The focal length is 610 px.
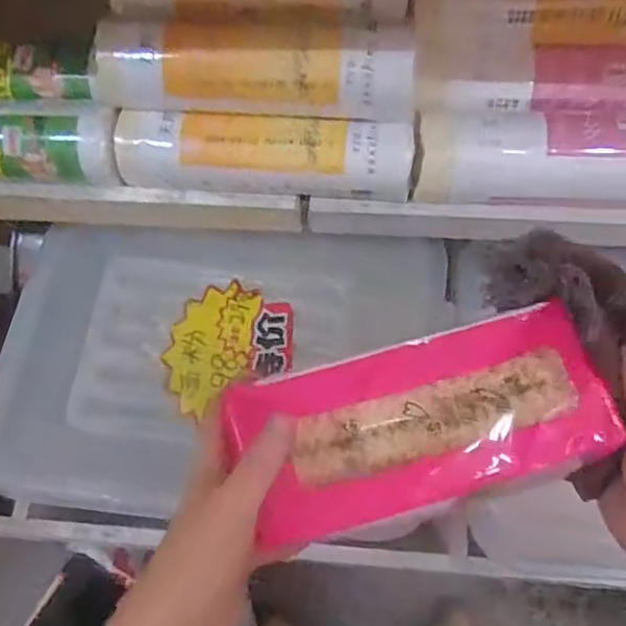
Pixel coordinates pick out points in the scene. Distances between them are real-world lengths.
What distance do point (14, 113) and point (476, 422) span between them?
0.43 m

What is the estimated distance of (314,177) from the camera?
0.48m

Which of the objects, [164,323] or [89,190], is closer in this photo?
[89,190]

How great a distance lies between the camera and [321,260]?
644 millimetres

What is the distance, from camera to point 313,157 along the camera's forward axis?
0.47 metres

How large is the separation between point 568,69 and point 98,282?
47.9cm

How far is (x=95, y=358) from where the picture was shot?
610 millimetres

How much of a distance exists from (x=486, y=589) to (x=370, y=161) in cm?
35.5

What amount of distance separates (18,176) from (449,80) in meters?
0.37

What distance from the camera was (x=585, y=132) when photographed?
1.489 ft

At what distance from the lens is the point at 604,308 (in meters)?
0.35

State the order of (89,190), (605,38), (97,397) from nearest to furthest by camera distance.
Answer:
(605,38)
(89,190)
(97,397)

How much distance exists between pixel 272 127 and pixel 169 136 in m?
0.08

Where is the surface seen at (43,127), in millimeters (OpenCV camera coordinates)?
(-216, -148, 489)

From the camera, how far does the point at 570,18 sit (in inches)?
17.67

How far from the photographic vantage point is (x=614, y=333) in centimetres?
35.0

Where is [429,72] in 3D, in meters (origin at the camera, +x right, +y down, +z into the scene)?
(0.091, -0.188, 0.475)

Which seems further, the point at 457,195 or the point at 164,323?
the point at 164,323

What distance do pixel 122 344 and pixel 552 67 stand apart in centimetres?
46.4

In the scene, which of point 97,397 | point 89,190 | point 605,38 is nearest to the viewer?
point 605,38

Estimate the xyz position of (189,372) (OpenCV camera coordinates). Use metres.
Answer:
(-0.119, 0.057, 0.585)

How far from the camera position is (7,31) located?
508mm

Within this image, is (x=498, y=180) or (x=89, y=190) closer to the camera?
(x=498, y=180)
